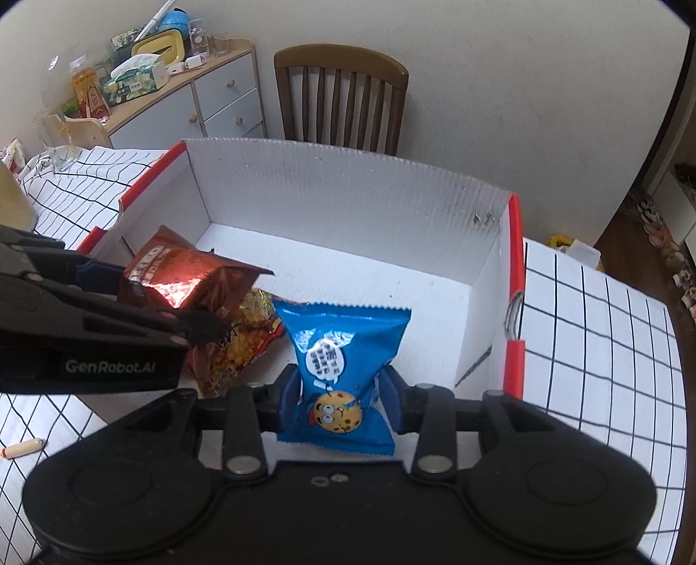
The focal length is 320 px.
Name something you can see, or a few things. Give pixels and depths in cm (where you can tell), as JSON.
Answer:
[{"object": "Oreo packet", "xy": [187, 278], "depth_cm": 15.9}, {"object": "grey cabinet", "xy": [218, 96], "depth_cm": 75.5}, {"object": "blue cookie packet", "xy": [344, 348], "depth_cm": 13.5}, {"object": "small wooden peg", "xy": [22, 449]}, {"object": "yellow-orange snack bag", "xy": [244, 339], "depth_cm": 20.8}]

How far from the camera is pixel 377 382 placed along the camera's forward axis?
13.3 cm

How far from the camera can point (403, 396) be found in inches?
3.86

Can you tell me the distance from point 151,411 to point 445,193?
8.43 inches

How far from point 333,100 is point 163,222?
840 mm

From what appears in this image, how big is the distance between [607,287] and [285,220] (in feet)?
1.181

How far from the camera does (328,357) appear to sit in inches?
5.23

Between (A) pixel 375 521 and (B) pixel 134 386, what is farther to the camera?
(B) pixel 134 386

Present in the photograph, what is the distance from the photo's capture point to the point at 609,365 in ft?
0.744

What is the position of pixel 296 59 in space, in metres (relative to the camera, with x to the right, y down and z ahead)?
(-0.131, -0.707, 0.775)

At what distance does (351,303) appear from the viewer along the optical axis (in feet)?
0.878

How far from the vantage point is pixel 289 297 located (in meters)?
0.272

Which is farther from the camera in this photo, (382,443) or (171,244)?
(171,244)

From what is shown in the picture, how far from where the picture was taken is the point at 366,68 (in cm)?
71.5

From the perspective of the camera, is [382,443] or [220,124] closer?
[382,443]

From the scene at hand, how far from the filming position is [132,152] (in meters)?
0.442

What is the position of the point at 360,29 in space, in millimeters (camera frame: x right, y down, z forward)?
(55, -741, 674)

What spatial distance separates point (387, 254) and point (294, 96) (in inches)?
35.59
